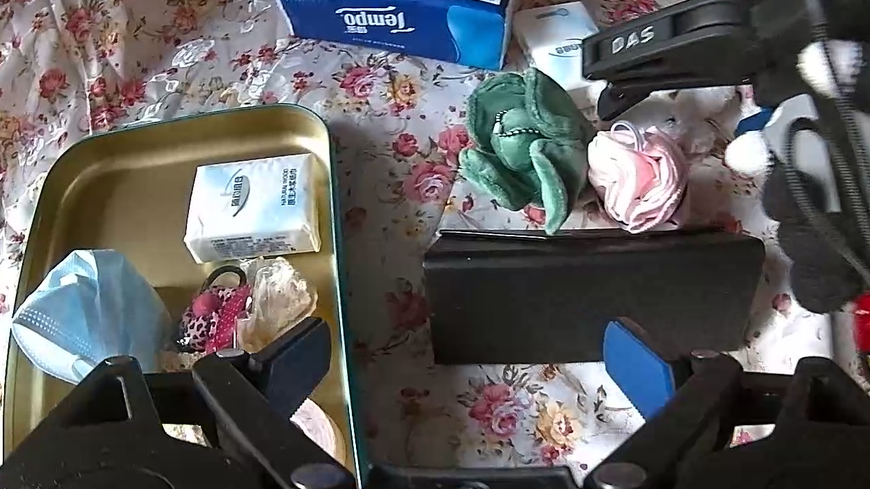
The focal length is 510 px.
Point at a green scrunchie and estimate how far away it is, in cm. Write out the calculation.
Location: (521, 149)
Endpoints: (494, 201), (559, 85)
Size in the image = √((559 - 494)² + (201 - 85)²) = 133 px
Real size ≈ 6.7 cm
Distance from the camera = focal length · real size / size in the image = 510 · 6.7 / 133 = 25.7 cm
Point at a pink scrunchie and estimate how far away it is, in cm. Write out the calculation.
Location: (638, 177)
Endpoints: (614, 123), (665, 223)
Size in the image = √((665 - 614)² + (223 - 123)²) = 112 px
Real size ≈ 5.2 cm
Distance from the camera = focal length · real size / size in the image = 510 · 5.2 / 112 = 23.7 cm
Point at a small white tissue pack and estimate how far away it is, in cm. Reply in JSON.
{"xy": [552, 32], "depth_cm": 31.1}
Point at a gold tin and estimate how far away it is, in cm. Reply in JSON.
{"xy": [122, 164], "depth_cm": 28.3}
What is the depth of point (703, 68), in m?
0.18
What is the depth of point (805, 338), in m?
0.23
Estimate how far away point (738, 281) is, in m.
0.22
